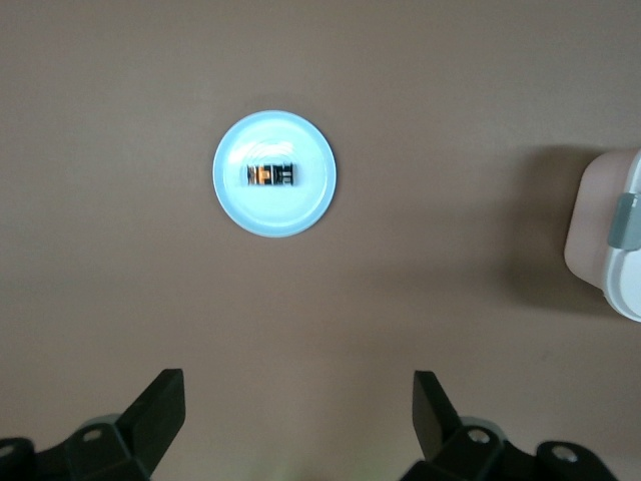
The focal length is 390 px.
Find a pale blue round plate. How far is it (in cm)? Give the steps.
Position in the image: (272, 137)
Opposite edges: (246, 117), (302, 229)
Size in the image = sqrt((302 - 246)^2 + (229 - 117)^2) = 125 px
True size ≈ 18.6 cm
Depth = focal length * true size / size in the image = 390 * 18.6 / 125 = 58.0 cm
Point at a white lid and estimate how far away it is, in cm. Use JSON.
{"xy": [622, 286], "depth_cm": 46.1}
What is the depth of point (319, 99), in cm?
57.8
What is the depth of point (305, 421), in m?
0.674
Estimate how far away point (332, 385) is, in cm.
66.0
